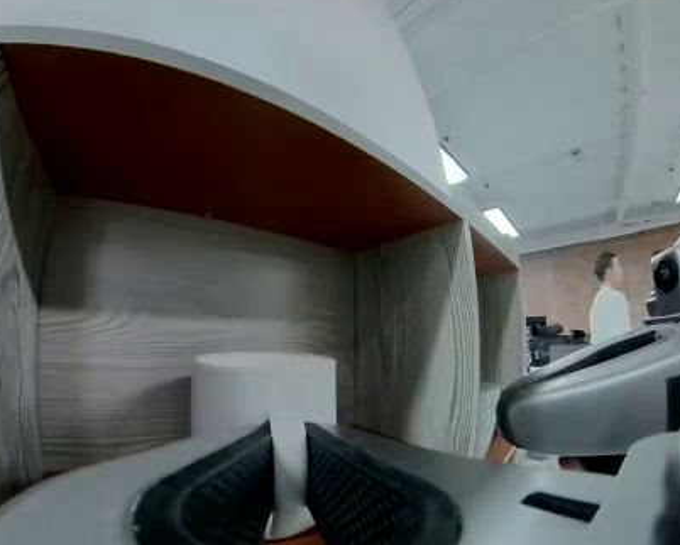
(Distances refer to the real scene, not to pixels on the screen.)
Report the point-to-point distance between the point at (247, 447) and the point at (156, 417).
12.4 cm

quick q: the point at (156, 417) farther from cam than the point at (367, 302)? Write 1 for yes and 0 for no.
0

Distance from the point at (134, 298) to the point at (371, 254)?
23.6 cm

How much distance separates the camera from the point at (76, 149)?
8.6 cm

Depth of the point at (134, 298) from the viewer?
14.5 cm

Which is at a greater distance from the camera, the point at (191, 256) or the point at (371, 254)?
the point at (371, 254)

